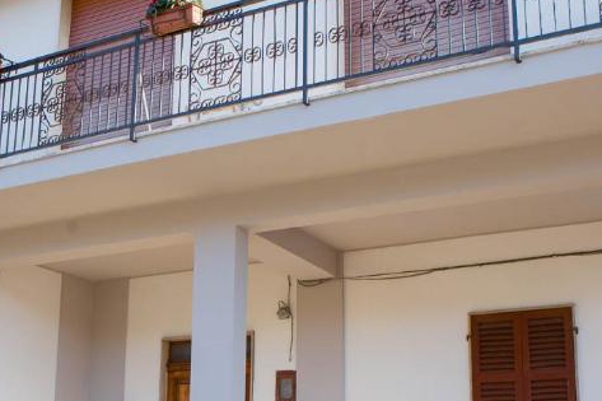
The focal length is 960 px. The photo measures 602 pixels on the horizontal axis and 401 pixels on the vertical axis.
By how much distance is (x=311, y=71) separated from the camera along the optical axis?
26.0 feet

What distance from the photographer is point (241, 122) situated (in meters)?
7.30

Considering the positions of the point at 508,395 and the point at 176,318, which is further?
the point at 176,318

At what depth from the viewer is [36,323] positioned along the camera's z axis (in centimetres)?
1026

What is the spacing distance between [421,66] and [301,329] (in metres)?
3.31

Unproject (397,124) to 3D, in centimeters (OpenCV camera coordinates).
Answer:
(68, -53, 688)

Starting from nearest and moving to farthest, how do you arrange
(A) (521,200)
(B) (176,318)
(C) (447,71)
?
(C) (447,71), (A) (521,200), (B) (176,318)

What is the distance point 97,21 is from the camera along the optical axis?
396 inches

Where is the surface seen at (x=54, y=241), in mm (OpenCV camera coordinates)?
(-2351, 386, 9036)

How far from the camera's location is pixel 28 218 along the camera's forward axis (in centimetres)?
903

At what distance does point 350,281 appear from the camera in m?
9.42

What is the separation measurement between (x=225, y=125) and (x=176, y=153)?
475 mm

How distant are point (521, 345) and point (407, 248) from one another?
1443 mm

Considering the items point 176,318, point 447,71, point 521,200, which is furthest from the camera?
point 176,318

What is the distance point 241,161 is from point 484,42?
219 cm

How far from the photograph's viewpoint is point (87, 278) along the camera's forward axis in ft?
35.8

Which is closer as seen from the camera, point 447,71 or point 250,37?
point 447,71

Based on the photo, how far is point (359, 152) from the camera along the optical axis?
7337mm

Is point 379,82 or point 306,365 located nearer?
point 379,82

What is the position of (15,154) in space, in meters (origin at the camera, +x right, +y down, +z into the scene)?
(-2.51, -0.40, 8.41)

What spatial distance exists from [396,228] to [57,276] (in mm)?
4077

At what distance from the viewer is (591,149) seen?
696cm

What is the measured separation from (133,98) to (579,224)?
4.02 meters
